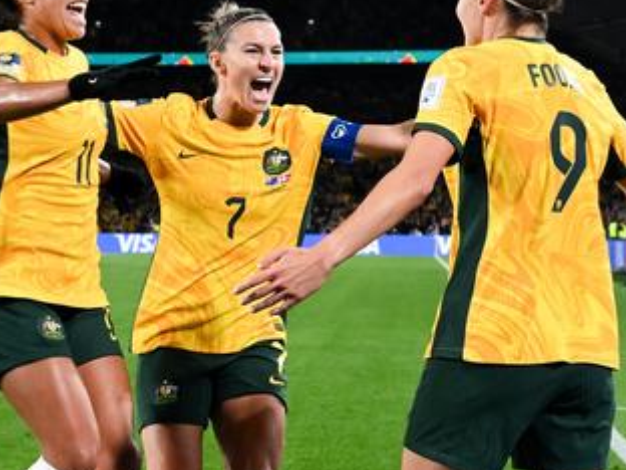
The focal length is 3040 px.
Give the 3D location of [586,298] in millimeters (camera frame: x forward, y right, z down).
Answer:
(7300, 657, 152)

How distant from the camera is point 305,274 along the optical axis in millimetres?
6661

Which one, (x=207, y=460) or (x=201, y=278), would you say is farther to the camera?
(x=207, y=460)

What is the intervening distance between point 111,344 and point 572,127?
2786 millimetres

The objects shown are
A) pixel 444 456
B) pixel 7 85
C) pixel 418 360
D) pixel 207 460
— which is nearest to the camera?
pixel 444 456

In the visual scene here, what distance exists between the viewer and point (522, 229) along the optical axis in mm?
7150

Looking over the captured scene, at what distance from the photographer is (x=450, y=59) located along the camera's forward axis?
710 cm

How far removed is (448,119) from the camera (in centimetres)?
692

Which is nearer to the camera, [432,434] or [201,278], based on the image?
[432,434]

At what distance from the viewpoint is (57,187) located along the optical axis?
9.29 meters

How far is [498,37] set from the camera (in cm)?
733

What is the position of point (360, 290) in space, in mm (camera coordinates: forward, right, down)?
(56897, 881, 1031)

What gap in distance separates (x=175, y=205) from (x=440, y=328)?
229cm

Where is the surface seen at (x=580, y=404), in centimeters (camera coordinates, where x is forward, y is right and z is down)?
(728, 64, 41)

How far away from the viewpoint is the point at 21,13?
31.0 ft

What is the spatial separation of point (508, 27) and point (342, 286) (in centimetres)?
5248

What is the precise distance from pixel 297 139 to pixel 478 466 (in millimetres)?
2587

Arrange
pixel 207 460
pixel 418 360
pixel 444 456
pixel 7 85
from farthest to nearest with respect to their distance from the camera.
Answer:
1. pixel 418 360
2. pixel 207 460
3. pixel 7 85
4. pixel 444 456

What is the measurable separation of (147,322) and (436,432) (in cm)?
234

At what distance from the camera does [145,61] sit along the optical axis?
833 cm

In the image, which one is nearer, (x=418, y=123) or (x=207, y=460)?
(x=418, y=123)

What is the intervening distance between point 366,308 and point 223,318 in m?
37.3

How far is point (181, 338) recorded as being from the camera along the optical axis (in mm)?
9169
